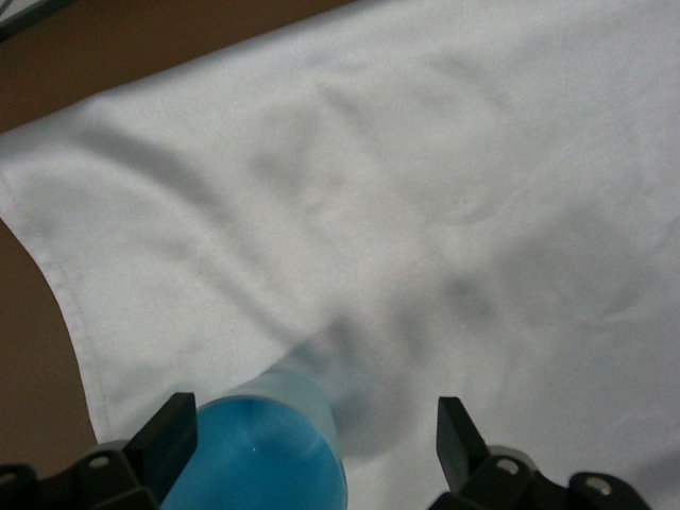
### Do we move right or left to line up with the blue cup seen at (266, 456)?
left

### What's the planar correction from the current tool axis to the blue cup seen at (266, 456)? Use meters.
0.034 m left, 0.057 m down

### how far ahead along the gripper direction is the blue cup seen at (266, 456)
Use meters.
around 0.067 m

